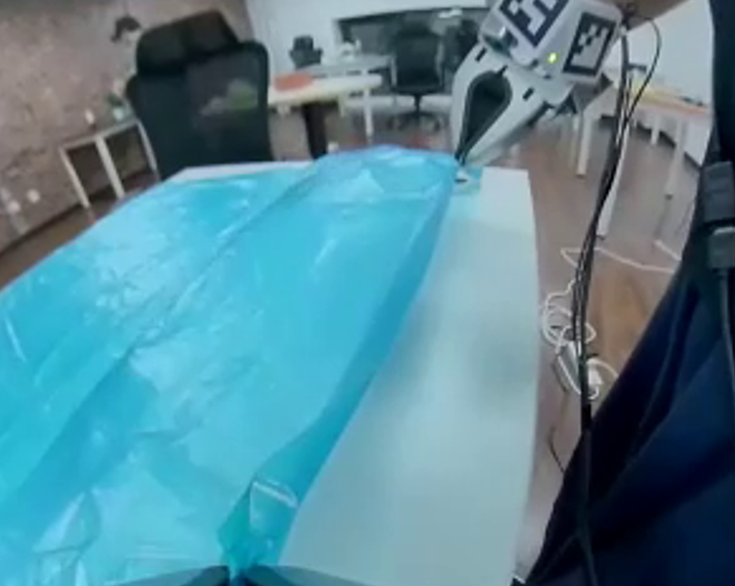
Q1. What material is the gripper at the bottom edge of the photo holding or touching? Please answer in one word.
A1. Plastic

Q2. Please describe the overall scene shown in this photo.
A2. A sheet of thin, shiny plastic is spread across a white table, with one gripper at its far edge and the tips of another at the bottom of the view. The surroundings appear to be an office-like room with chairs, other tables and a brick wall. Dark cables hang on the right, and a white cable lies on the floor.

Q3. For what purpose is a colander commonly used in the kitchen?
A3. Draining water from food

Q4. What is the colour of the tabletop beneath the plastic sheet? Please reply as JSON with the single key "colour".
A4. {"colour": "white"}

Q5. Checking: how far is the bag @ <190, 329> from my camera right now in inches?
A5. Maybe 10.8 in.

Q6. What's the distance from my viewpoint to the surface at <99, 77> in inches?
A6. Its depth is about 134.0 in.

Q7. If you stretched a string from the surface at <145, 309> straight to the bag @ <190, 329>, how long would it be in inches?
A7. It comes to 2.7 in.

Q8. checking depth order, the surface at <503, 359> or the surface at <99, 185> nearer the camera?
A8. the surface at <503, 359>

